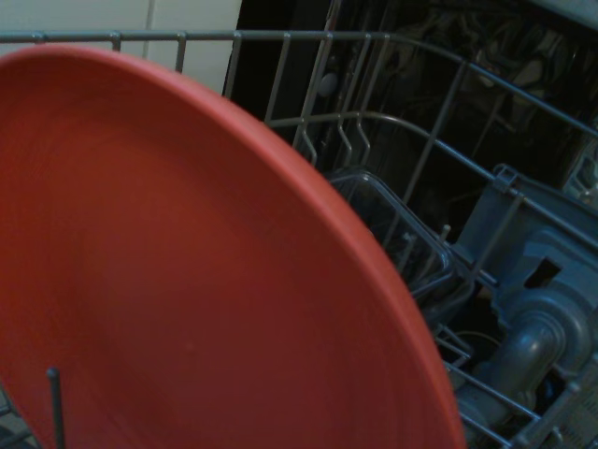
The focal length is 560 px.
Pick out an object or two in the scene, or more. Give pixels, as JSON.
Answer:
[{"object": "plate", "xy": [187, 280]}]

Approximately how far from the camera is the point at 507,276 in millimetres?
366

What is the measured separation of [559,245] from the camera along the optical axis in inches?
13.53

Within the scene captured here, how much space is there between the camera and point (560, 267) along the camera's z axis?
34.1 cm

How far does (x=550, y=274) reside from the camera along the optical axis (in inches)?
13.67
